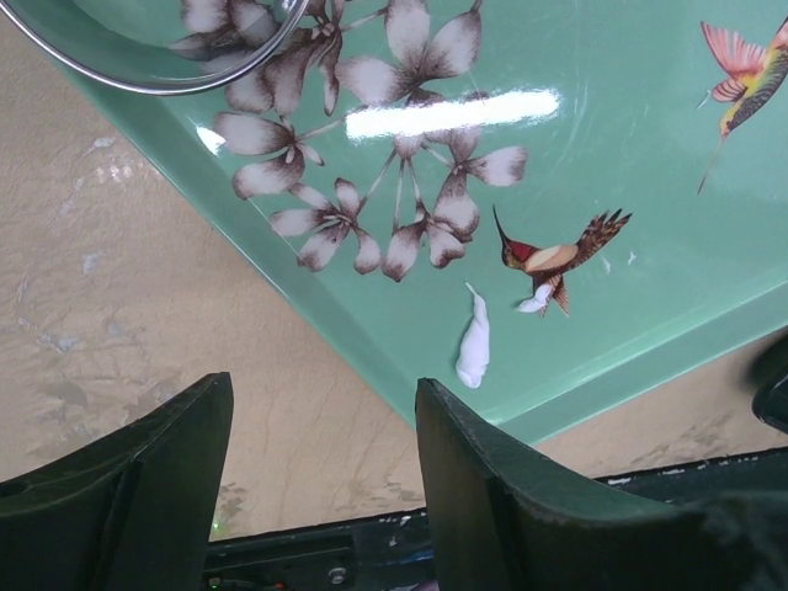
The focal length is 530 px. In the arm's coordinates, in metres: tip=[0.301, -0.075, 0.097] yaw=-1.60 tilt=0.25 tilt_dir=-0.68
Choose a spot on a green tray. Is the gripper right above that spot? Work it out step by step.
Green tray: at (590, 89)
Where the gripper would land: (297, 236)
Error right in the image ≈ 0.110 m
Error up in the image ≈ 0.055 m
Image right, in the arm's axes = (cos(yaw), sin(yaw)) = (cos(-1.60), sin(-1.60)) = (-0.029, -1.000)
Image up, in the arm's axes = (-sin(yaw), cos(yaw)) = (1.000, -0.029)
Move = error right × image right + error up × image up = 0.110 × (-0.029, -1.000) + 0.055 × (1.000, -0.029) = (0.052, -0.112) m
Target = tip + move = (0.301, -0.075) + (0.052, -0.112) = (0.353, -0.187) m
Distance to move = √(0.052² + (-0.112)²) = 0.123 m
Lined up (within 0.02 m)? 0.123 ≥ 0.02, so no
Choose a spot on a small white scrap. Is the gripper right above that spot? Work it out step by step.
Small white scrap: at (474, 350)
Where the gripper would land: (297, 236)
Error right in the image ≈ 0.086 m
Error up in the image ≈ -0.073 m
Image right, in the arm's axes = (cos(yaw), sin(yaw)) = (cos(-1.60), sin(-1.60)) = (-0.029, -1.000)
Image up, in the arm's axes = (-sin(yaw), cos(yaw)) = (1.000, -0.029)
Move = error right × image right + error up × image up = 0.086 × (-0.029, -1.000) + (-0.073) × (1.000, -0.029) = (-0.075, -0.084) m
Target = tip + move = (0.301, -0.075) + (-0.075, -0.084) = (0.226, -0.159) m
Distance to move = √((-0.075)² + (-0.084)²) = 0.113 m
Lined up (within 0.02 m)? 0.113 ≥ 0.02, so no
